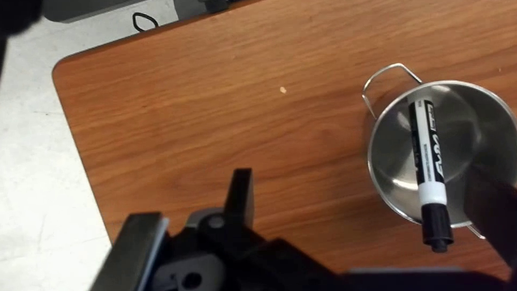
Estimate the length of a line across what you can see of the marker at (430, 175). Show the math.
True span ~ 1.7 cm
Edges: (417, 177), (443, 174)
Apparent span = sqrt((443 - 417)**2 + (177 - 174)**2) = 26 px
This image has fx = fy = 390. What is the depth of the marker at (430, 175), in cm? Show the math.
Depth = focal length * true span / apparent span = 390 * 1.7 / 26 = 25.5 cm
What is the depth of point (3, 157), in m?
1.27
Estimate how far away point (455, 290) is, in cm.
9.1
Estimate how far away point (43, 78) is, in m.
1.22
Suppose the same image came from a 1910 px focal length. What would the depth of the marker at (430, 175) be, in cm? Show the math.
Depth = focal length * true span / apparent span = 1910 * 1.7 / 26 = 124.9 cm
